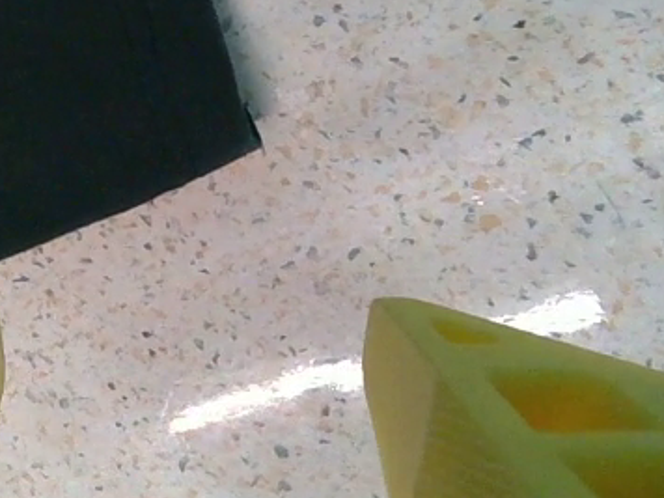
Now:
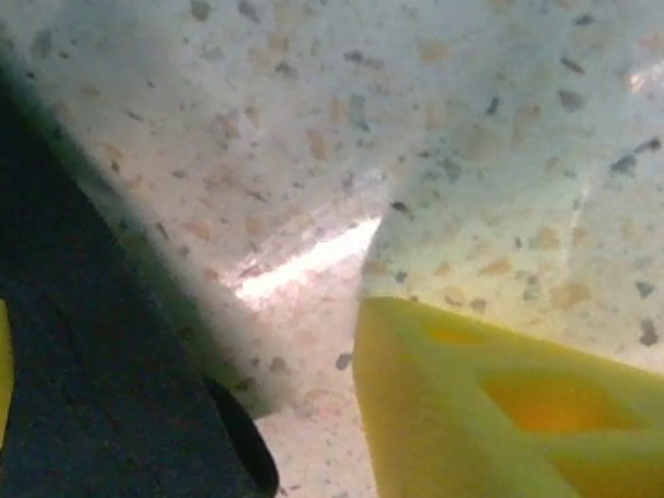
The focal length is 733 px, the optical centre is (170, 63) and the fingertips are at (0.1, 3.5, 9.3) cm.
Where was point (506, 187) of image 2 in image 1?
[463, 146]
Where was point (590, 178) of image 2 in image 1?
[508, 147]
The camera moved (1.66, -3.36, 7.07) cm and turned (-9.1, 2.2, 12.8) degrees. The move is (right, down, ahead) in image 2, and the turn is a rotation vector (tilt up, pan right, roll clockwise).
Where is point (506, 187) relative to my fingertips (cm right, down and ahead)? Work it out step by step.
In image 1: (463, 146)
Lens distortion: small
Corrected for the turn = (463, 146) rotated by (9.1, -2.2, -12.8) degrees = (429, -33)
Parallax in y = -33 - 187 = -220 px
Pixels from centre = -33 - 63 = -96 px
Depth = (focal length * move down - pixels from centre * move ahead) / parallax = (733 * (-3.36) - (-96) * 7.07) / (-220) = (-2462.88 - (-678.72)) / (-220) = -1784.16 / (-220) = 8.1 cm
Right of the camera = (x - centre x) * depth / focal length = (506 - 170) * 8.1 / 733 = 3.7 cm
Down from the camera = (y - centre y) * depth / focal length = (187 - 63) * 8.1 / 733 = 1.4 cm
Offset = (right, down, depth) - fingertips = (3.7, 1.4, 8.1) - (0.1, 3.5, 9.3) = (3.6, -2.1, -1.2) cm
If I closed now, would that point be between the fingertips? no
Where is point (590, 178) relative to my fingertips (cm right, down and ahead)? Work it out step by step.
In image 1: (508, 147)
Lens distortion: small
Corrected for the turn = (508, 147) rotated by (9.1, -2.2, -12.8) degrees = (473, -42)
Parallax in y = -42 - 178 = -220 px
Pixels from centre = -42 - 63 = -105 px
Depth = (focal length * move down - pixels from centre * move ahead) / parallax = (733 * (-3.36) - (-105) * 7.07) / (-220) = (-2462.88 - (-742.35)) / (-220) = -1720.53 / (-220) = 7.8 cm
Right of the camera = (x - centre x) * depth / focal length = (590 - 170) * 7.8 / 733 = 4.5 cm
Down from the camera = (y - centre y) * depth / focal length = (178 - 63) * 7.8 / 733 = 1.2 cm
Offset = (right, down, depth) - fingertips = (4.5, 1.2, 7.8) - (0.1, 3.5, 9.3) = (4.4, -2.3, -1.5) cm
If I closed now, would that point be between the fingertips? no
